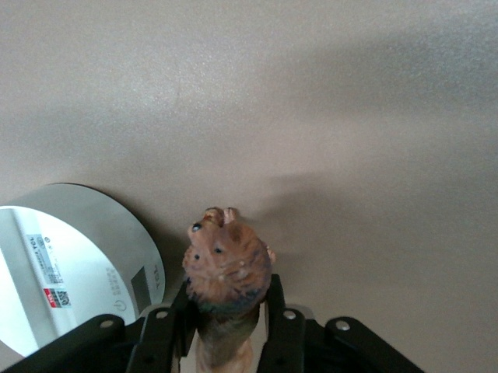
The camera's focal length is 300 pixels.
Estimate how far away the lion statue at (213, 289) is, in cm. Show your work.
Physical size ~ 3.0 cm
Edges: (186, 284), (263, 299)
Size in the image = sqrt((263 - 186)**2 + (299 - 284)**2) = 78 px
Distance from the camera = focal length * physical size / size in the image = 300 * 3.0 / 78 = 11.5 cm
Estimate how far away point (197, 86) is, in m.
0.153
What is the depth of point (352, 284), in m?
0.175
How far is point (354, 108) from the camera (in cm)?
14.3
